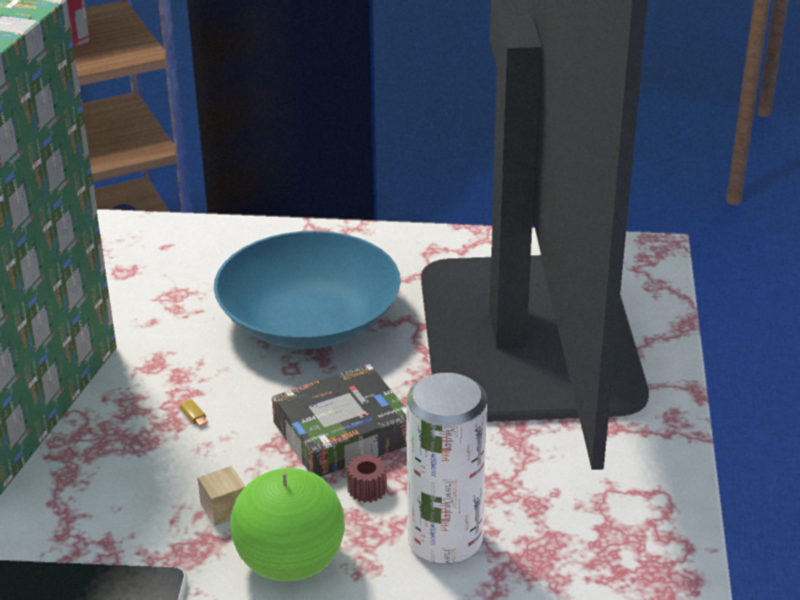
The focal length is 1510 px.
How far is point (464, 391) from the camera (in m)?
0.996
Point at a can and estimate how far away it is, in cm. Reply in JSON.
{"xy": [445, 467], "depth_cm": 99.6}
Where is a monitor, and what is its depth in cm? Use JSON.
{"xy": [574, 217], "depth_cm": 97.3}
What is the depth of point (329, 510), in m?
1.013
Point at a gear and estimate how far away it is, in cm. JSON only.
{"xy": [367, 478], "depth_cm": 109.4}
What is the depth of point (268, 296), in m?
1.308
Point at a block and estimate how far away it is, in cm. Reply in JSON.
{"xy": [219, 493], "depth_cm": 107.5}
